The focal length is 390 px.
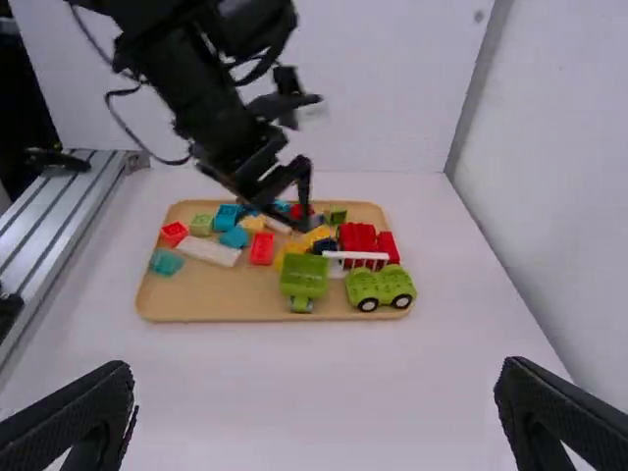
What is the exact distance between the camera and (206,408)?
41.7 cm

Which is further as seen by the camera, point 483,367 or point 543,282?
point 543,282

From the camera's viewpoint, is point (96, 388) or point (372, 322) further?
point (372, 322)

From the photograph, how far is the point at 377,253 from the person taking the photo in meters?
0.564

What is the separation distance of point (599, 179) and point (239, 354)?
49.1 cm

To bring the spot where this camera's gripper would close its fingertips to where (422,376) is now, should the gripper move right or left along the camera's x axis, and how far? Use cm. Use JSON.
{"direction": "right", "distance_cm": 12.9}

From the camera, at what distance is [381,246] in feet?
1.947

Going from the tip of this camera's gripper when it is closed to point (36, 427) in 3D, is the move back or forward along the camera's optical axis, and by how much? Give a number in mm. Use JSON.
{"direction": "back", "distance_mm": 31}

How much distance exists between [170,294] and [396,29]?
1.860ft

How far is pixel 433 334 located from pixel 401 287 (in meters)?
0.073

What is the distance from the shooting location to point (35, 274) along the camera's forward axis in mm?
498

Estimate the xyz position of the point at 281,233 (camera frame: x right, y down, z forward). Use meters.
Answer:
(-0.057, -0.012, 0.644)

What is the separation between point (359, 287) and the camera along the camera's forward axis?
1.747ft

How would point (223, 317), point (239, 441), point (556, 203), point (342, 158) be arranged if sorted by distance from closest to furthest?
point (239, 441), point (223, 317), point (556, 203), point (342, 158)

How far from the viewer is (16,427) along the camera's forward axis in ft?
0.204

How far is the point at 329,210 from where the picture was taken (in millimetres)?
668

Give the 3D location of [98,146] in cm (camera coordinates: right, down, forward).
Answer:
(-42.7, -18.4, 75.2)

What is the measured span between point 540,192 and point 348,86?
375 mm

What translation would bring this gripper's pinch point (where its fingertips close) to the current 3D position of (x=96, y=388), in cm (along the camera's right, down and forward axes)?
(-4.6, -0.4, -1.5)

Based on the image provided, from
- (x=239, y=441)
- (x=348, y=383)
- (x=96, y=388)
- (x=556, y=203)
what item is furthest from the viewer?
(x=556, y=203)

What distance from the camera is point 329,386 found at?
447mm

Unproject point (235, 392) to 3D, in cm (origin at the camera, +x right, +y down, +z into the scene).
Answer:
(-9.1, 17.2, 43.3)

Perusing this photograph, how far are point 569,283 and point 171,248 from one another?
57.7cm

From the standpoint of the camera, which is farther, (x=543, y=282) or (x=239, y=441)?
(x=543, y=282)

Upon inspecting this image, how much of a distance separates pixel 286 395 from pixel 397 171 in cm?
55.9

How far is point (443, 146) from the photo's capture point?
805 mm

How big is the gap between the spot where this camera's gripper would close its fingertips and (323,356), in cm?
39.7
